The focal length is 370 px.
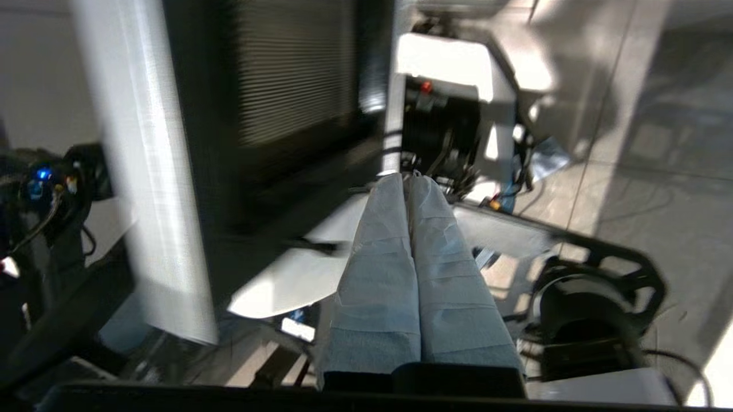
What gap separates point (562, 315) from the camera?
338 mm

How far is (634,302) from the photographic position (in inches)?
14.15

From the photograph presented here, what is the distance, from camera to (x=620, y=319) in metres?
0.315

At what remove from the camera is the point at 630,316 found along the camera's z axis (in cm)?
35.3

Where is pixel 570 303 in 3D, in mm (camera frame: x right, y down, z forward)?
(189, 90, 343)

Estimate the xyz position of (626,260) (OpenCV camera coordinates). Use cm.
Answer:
(26.6, 5.5, 37.8)

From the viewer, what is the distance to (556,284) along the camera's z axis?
1.228ft

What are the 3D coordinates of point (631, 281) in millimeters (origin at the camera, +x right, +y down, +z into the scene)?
(262, 74, 365)

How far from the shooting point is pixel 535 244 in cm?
41.2

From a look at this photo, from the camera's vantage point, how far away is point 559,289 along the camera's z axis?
365mm

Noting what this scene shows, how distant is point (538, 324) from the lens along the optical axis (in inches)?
14.47

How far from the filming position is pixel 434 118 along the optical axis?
36.48 inches
